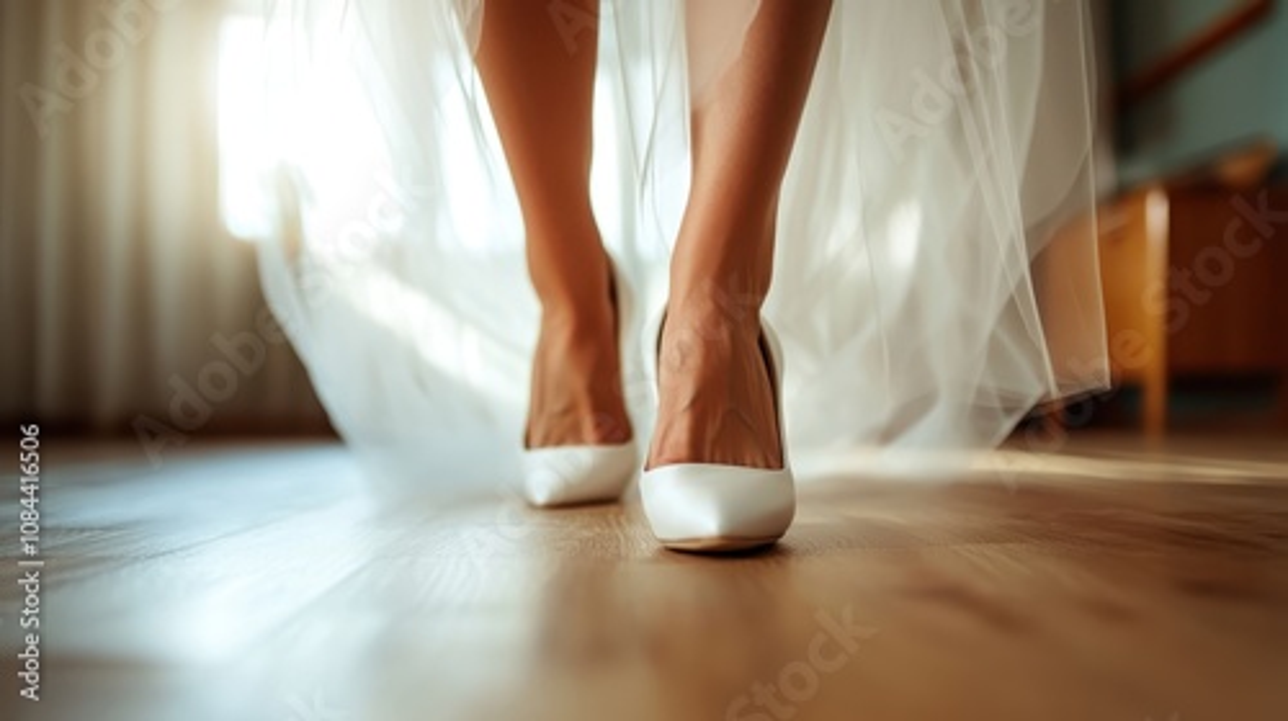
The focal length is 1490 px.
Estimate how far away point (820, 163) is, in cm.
116.6
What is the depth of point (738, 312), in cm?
88.6
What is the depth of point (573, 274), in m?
1.043
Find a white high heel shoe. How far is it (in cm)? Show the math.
Location: (583, 459)
Edge pixels: (565, 503), (629, 289)
Apparent span = √((629 - 565)² + (503 - 289)²) = 223 px
Physical span ≈ 15.5 cm
Depth = focal length × physical span / apparent span = 1490 × 15.5 / 223 = 103.6 cm
